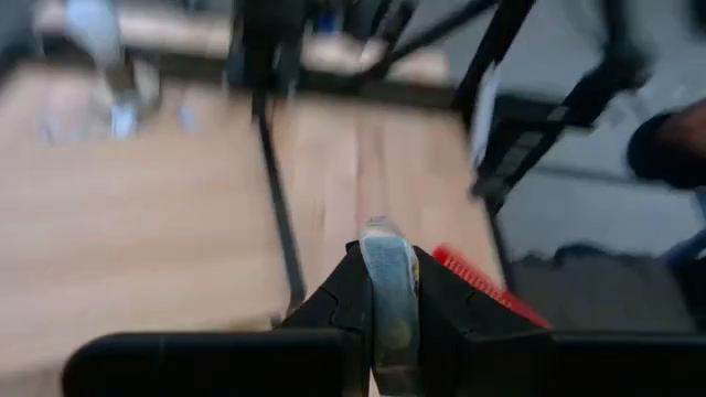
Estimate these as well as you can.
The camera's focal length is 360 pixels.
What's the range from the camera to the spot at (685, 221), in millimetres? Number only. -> 1892
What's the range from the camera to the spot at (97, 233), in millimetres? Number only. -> 419
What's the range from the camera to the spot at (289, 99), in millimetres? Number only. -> 602
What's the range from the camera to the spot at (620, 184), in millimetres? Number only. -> 1961
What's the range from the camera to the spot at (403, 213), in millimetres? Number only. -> 509
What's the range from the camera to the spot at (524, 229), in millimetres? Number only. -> 1650
